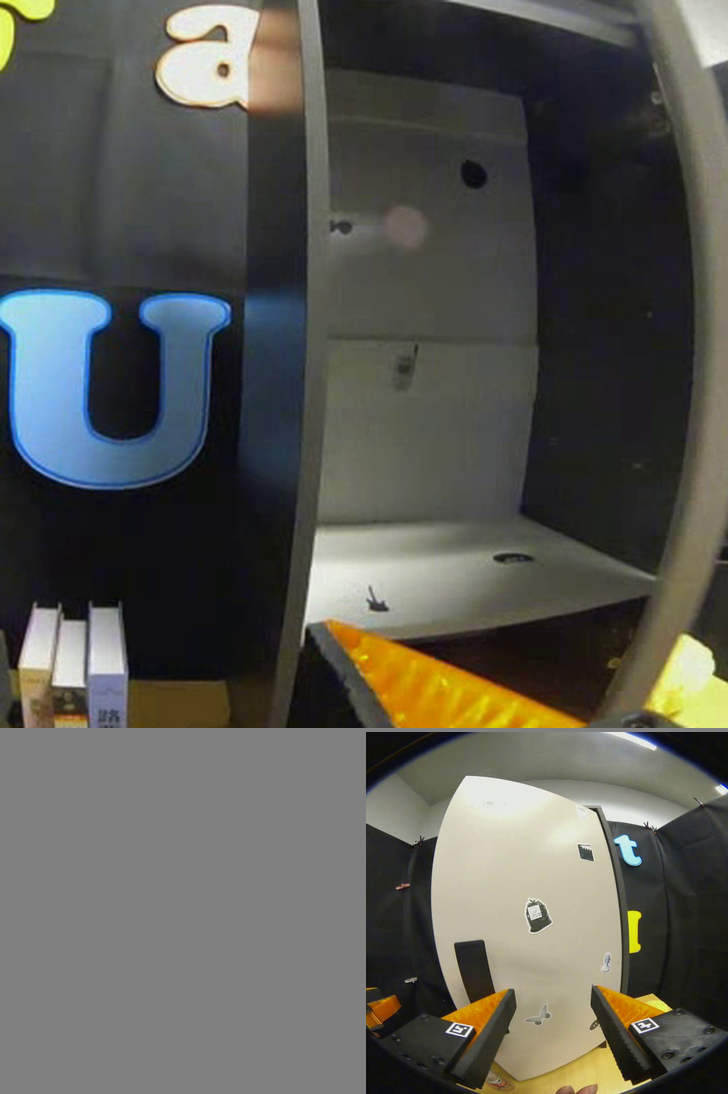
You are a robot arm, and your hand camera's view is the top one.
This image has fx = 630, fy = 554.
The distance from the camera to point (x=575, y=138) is 688 mm.
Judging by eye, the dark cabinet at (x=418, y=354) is 732 mm from the camera.
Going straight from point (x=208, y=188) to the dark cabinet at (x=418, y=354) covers 405 mm.
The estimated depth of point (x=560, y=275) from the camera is 741 mm.
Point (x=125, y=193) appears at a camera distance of 791 mm.
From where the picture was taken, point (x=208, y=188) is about 839 mm away.
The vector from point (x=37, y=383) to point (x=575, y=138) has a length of 779 mm.
